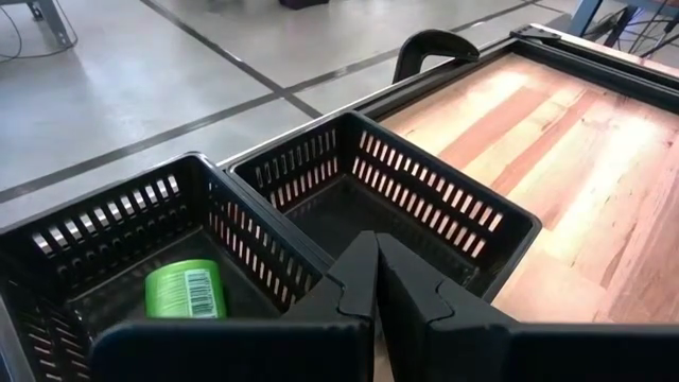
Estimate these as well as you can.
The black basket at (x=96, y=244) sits 19.3 cm from the camera.
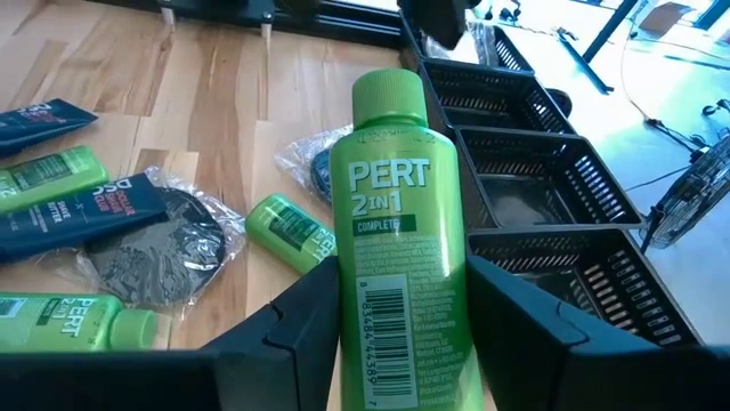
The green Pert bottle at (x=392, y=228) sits 9.3 cm from the camera.
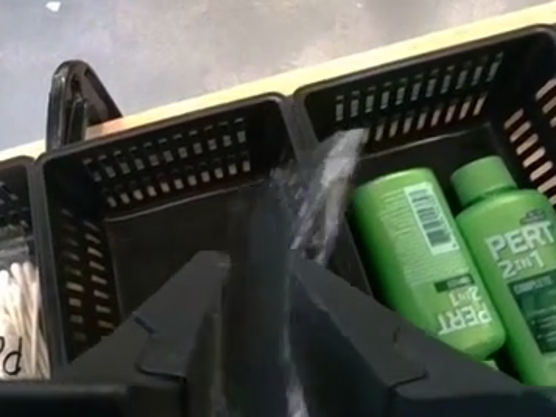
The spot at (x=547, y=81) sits 22.5 cm from the camera.
